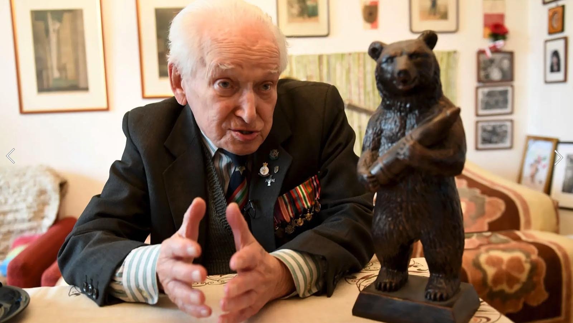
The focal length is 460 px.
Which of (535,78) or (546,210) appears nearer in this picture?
(546,210)

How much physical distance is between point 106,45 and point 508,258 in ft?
8.00

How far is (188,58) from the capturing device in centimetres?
100

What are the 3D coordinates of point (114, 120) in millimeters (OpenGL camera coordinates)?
(-1065, 253, -2826)

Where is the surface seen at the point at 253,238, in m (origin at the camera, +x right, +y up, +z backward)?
(-0.05, -0.12, -0.73)

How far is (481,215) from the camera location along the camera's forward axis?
230 cm

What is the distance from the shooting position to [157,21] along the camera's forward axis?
2.77m

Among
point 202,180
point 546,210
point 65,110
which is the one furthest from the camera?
point 65,110

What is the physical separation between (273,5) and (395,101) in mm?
2289

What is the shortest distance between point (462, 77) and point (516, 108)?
427mm

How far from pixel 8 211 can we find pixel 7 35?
1043 mm

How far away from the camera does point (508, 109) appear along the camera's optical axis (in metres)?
2.99

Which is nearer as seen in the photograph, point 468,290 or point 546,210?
point 468,290

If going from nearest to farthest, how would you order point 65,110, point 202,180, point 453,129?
point 453,129
point 202,180
point 65,110

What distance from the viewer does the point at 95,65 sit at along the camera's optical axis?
2.75 m

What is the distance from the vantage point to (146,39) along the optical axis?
2773 millimetres

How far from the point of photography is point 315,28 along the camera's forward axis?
2.82 meters

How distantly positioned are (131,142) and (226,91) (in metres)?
0.32

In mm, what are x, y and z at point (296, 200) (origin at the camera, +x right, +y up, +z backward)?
(24, -92, -1088)

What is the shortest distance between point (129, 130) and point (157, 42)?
1821mm

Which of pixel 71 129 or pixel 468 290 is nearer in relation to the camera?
pixel 468 290

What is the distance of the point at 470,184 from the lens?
2.49 metres

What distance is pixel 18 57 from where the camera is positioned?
2732mm
